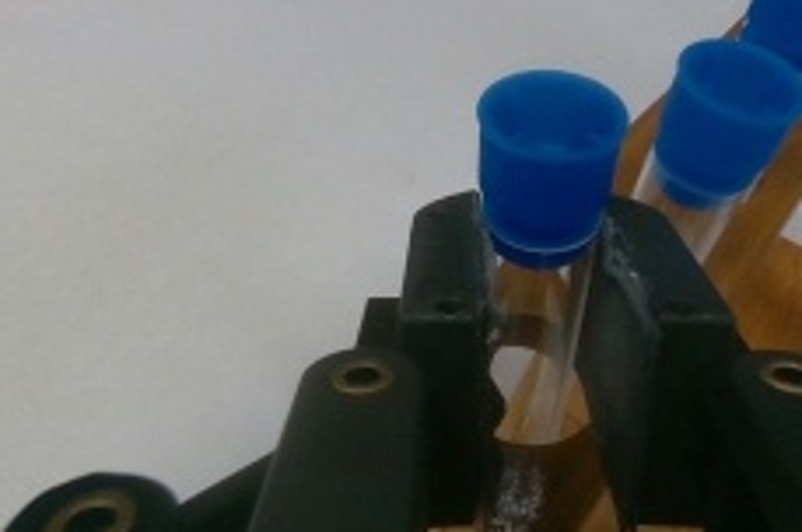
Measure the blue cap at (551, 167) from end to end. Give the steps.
Actual size ≈ 1.8 cm
Endpoints: (551, 71), (551, 264)
Size in the image = 264 - 71 = 193 px
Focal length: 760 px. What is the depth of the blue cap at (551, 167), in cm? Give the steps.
Distance = focal length × actual size / size in the image = 760 × 1.8 / 193 = 7.1 cm
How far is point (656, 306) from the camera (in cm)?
7.4
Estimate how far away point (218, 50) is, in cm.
30.8
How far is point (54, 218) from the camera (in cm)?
23.8
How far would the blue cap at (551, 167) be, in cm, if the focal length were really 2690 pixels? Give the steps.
Distance = focal length × actual size / size in the image = 2690 × 1.8 / 193 = 25.1 cm
